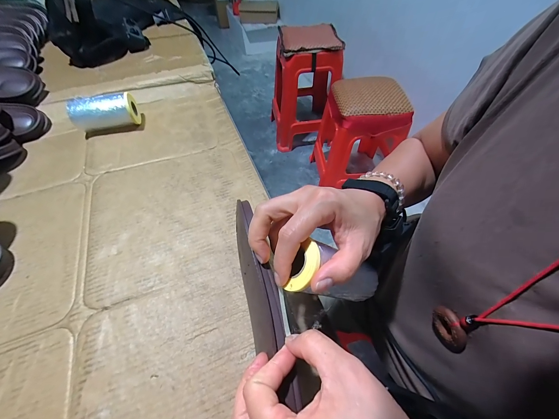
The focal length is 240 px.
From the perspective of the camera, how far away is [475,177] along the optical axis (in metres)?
0.213

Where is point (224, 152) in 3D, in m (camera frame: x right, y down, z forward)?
(-0.104, -0.106, 0.446)

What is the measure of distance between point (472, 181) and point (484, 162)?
0.018 m

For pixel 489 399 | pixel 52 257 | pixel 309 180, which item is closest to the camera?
pixel 489 399

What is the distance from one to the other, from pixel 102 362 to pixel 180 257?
0.132m

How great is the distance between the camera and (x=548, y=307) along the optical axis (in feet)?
0.551

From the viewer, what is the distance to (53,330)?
0.274 metres

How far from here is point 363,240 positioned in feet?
0.662

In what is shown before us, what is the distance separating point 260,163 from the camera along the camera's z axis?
4.821 ft

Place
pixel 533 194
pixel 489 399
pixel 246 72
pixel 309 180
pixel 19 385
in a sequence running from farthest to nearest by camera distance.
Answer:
pixel 246 72
pixel 309 180
pixel 19 385
pixel 489 399
pixel 533 194

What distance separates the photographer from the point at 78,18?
1.783 ft

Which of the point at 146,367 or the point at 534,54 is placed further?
the point at 146,367

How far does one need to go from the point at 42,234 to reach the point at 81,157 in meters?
0.159

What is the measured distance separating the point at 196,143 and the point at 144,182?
4.80 inches

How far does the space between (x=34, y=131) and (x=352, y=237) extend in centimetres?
62.7

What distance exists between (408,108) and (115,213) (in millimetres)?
1015

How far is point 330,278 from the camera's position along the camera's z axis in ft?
0.595

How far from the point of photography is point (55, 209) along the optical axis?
37.1cm

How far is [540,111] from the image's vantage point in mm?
180

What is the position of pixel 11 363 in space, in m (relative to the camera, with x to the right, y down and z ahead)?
(-0.291, 0.168, 0.258)

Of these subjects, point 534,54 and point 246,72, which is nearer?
point 534,54

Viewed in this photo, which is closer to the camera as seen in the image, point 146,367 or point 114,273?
point 146,367

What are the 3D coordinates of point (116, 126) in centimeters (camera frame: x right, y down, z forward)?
(-31.8, -16.3, 46.5)
